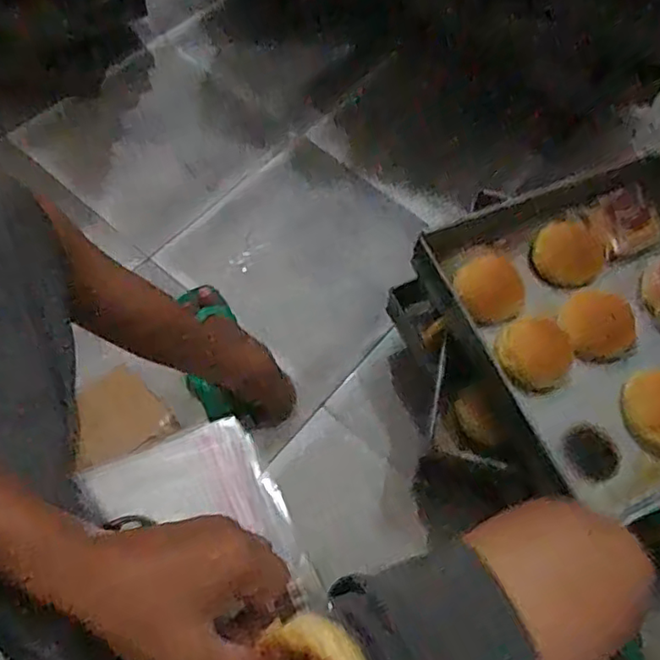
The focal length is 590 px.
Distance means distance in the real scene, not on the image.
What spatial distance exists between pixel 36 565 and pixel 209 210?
0.91 m

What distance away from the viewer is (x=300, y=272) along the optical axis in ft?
3.63

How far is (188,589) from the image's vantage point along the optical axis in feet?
1.08

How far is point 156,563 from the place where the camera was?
1.091 ft

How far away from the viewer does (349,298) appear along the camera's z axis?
1092mm

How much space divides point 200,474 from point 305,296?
2.059 feet

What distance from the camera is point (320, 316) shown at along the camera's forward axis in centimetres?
109.5

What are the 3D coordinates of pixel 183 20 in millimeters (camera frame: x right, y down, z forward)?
(-312, -658, 1263)

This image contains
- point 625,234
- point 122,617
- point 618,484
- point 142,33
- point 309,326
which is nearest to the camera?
point 122,617

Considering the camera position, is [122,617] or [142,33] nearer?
[122,617]

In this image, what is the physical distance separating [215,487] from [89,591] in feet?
0.60

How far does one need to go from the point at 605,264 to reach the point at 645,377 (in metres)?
0.18

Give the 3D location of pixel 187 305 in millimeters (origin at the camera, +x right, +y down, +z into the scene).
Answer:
(-231, -40, 964)

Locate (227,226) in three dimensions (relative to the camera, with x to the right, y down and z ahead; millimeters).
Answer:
(-194, -196, 1122)

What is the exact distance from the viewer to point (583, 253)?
0.84 meters

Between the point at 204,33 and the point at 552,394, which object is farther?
the point at 204,33

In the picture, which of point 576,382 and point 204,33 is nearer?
point 576,382

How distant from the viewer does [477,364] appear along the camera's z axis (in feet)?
2.59

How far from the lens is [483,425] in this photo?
77.5cm

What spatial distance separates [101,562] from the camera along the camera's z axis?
325 millimetres

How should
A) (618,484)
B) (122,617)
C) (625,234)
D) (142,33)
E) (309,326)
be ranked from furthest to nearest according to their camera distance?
1. (142,33)
2. (309,326)
3. (625,234)
4. (618,484)
5. (122,617)

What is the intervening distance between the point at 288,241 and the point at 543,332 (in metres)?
0.52

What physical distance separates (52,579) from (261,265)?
0.83m
